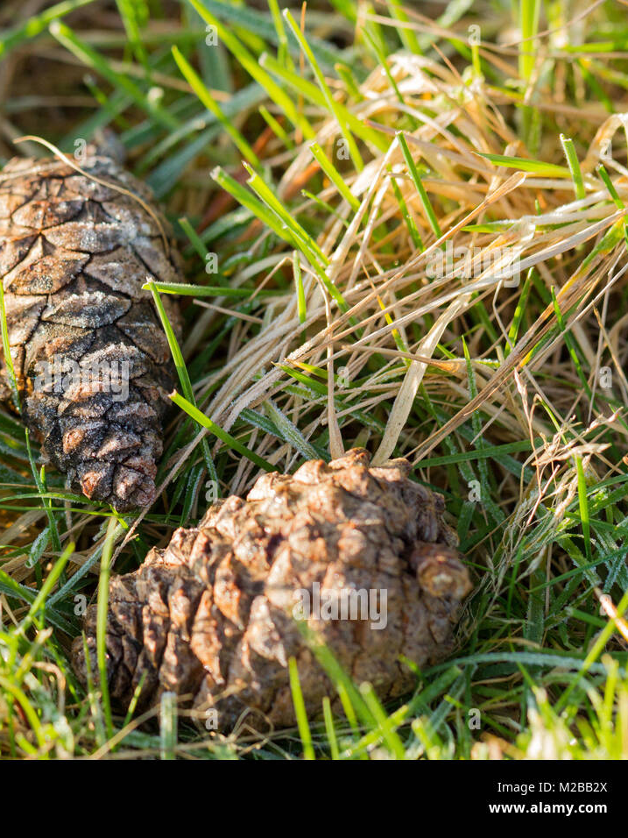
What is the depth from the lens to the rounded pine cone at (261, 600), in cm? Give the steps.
Edges: (105, 668), (464, 563)
True size across the view ~ 7.0 cm
Apparent size = sqrt((464 - 105)**2 + (668 - 563)**2) = 374 px
Focal length ~ 2440 px
Depth = focal length * true size / apparent size = 2440 * 7.0 / 374 = 45.7 cm
